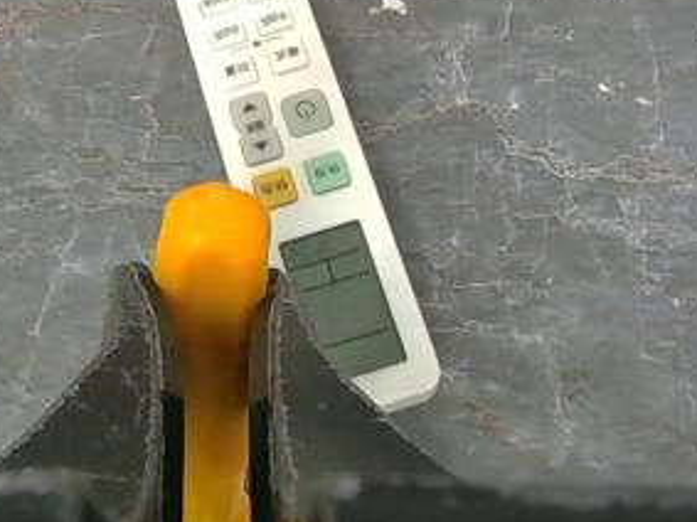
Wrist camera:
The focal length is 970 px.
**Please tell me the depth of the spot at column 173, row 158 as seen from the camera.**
10.6 inches

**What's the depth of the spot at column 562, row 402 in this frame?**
9.8 inches

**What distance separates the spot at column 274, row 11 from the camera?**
10.3 inches

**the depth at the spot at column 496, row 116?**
10.7 inches

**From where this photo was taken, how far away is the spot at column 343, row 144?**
9.8 inches

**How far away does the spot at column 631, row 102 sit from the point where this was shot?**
10.7 inches

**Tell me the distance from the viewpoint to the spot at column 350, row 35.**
11.0 inches

